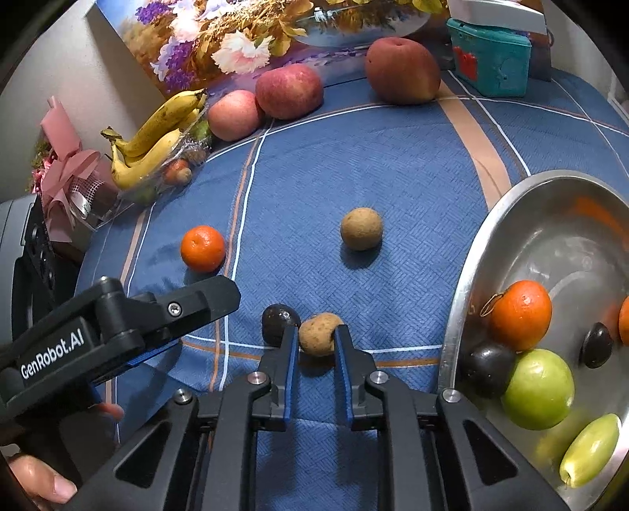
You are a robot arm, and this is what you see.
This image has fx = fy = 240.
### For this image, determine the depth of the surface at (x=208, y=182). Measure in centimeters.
25.1 cm

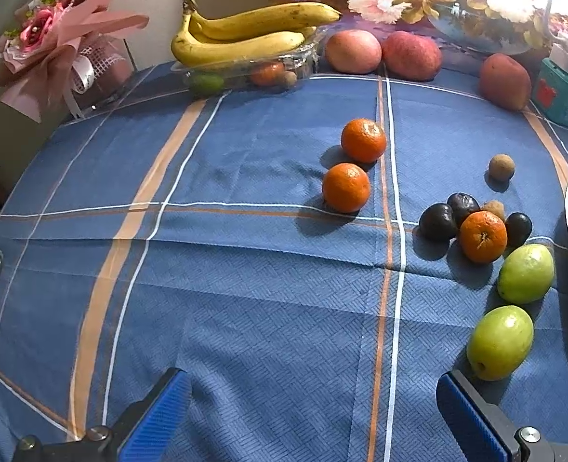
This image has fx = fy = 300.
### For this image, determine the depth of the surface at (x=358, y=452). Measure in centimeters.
12.6 cm

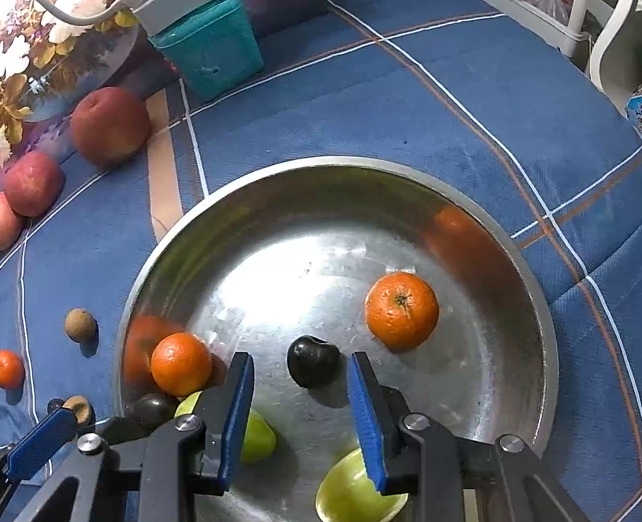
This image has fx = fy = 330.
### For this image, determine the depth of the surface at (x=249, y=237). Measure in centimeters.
19.2 cm

